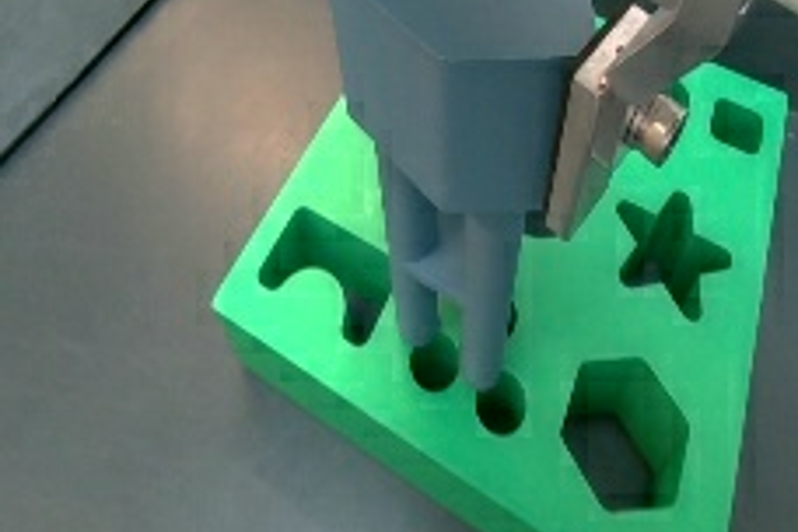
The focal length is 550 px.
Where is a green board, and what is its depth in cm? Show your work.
Pixel: (603, 453)
Edge pixels: (219, 293), (749, 369)
Size in pixels = √((749 − 219)² + (369 − 293)²) = 535 px
Physical size ≈ 23.9 cm
Depth = focal length × physical size / size in pixels = 550 × 23.9 / 535 = 24.6 cm
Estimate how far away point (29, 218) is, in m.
0.335
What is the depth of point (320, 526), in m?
0.255
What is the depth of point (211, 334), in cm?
29.9
